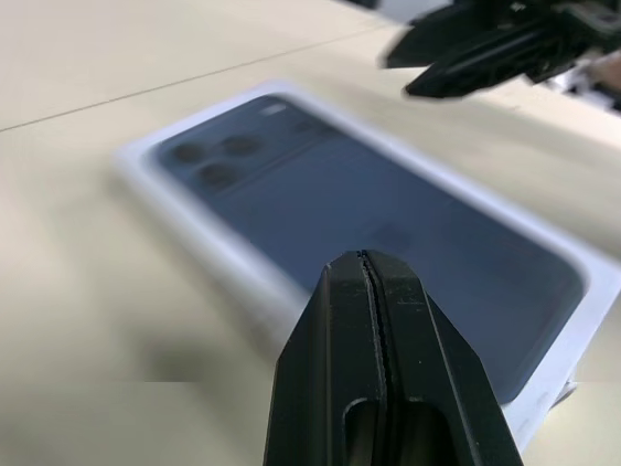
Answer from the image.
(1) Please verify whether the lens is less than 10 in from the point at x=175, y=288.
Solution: Yes.
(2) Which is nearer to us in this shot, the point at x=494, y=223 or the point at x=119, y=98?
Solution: The point at x=494, y=223.
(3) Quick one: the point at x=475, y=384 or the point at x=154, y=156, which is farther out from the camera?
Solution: The point at x=154, y=156.
